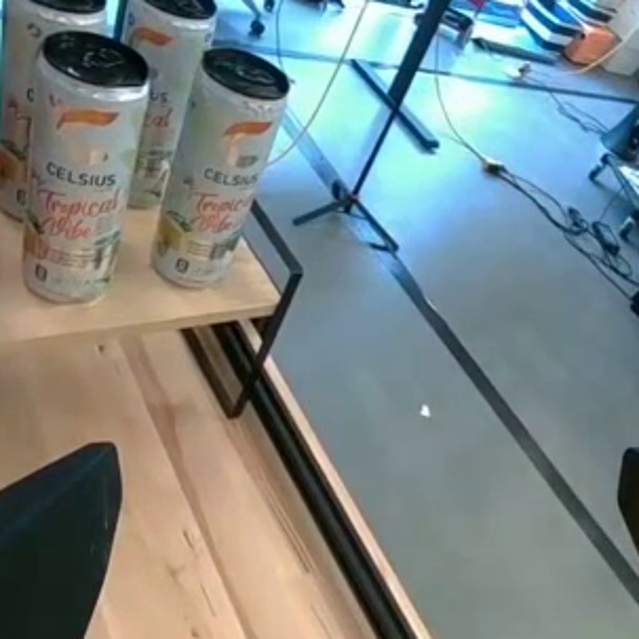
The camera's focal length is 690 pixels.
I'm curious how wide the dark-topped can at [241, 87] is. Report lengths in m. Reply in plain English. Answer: Width-wise, the dark-topped can at [241, 87] comes in at 0.050 meters.
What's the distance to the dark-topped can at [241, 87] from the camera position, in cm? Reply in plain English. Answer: The distance between the lens and the dark-topped can at [241, 87] is 39.2 centimeters.
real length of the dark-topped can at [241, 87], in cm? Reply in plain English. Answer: Measured end to end, the dark-topped can at [241, 87] is approximately 15.8 centimeters.
